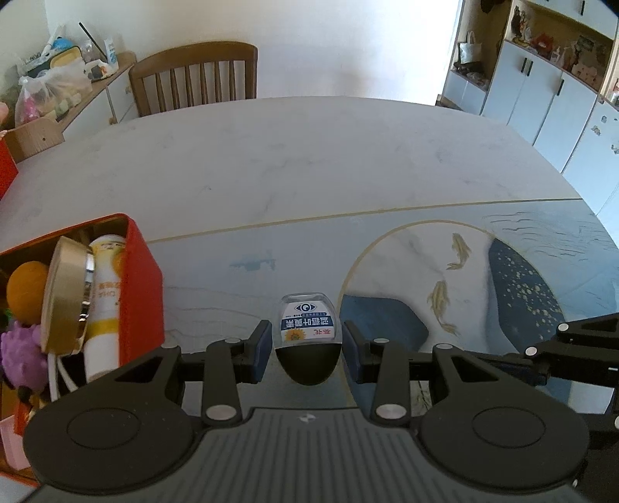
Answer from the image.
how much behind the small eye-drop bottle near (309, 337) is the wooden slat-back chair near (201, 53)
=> Roughly 60.2 centimetres farther from the camera.
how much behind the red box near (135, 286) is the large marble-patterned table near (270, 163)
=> Roughly 16.3 centimetres farther from the camera.
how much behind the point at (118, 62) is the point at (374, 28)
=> Roughly 19.5 centimetres farther from the camera.
